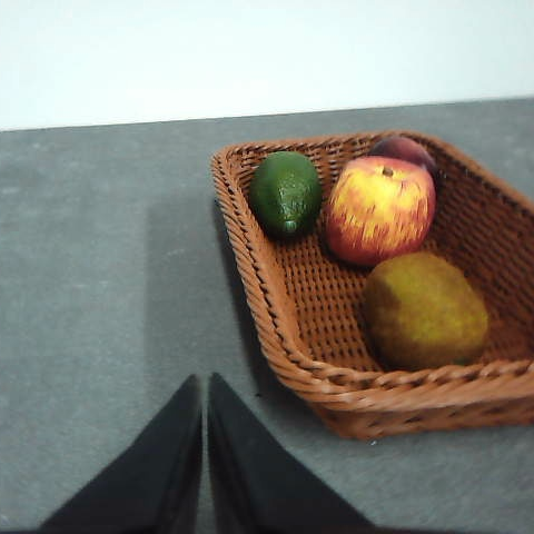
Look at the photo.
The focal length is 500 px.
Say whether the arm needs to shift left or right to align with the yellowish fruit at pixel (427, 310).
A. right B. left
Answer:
A
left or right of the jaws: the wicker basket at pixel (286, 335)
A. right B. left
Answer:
A
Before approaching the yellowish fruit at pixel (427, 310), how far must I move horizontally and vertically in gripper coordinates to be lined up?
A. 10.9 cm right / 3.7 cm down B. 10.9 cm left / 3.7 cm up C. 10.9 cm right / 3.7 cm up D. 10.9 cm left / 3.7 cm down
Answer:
A
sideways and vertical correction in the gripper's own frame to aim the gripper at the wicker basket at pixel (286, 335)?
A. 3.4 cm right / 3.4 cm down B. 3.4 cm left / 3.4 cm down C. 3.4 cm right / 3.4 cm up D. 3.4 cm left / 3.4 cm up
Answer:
A
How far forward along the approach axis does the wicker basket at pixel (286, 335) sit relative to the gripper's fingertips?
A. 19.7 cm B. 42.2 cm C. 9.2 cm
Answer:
C
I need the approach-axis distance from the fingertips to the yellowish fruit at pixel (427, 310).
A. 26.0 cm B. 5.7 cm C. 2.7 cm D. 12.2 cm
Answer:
D
